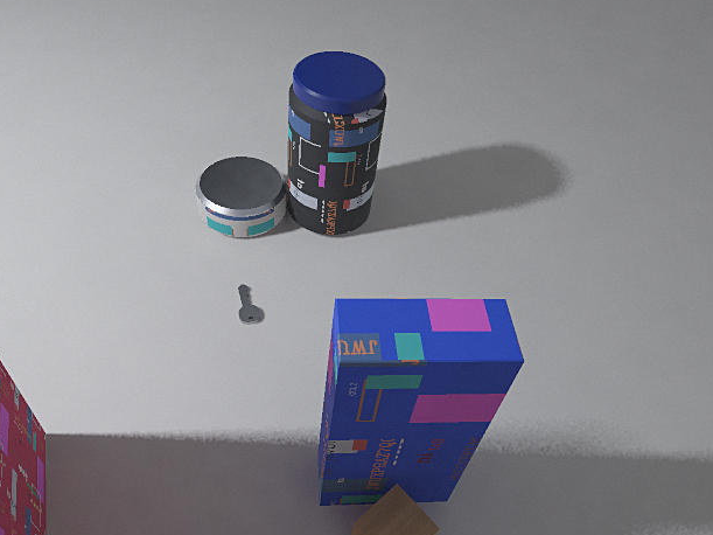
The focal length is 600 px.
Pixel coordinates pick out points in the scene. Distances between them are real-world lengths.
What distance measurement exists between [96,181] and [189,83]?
19.9 cm

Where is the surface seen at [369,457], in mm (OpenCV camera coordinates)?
(8, 112, 354)

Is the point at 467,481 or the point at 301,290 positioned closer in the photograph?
the point at 467,481

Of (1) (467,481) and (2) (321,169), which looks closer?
(1) (467,481)

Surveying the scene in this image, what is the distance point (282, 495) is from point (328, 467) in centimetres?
6.8

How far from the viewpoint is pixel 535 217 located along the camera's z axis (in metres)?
0.627

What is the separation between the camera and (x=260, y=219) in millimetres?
553

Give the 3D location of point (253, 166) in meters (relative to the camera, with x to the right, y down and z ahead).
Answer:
(-0.100, -0.098, 0.584)

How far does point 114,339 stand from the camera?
0.479 meters

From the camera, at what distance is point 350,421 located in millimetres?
318

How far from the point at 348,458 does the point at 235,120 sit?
458 mm

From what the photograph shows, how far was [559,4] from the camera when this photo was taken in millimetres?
988

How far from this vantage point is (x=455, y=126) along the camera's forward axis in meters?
0.724

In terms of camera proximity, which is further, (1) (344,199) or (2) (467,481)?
(1) (344,199)

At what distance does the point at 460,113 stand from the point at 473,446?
1.617 feet

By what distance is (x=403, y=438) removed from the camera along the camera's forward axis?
33.9 centimetres

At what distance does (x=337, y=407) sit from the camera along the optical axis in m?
0.306
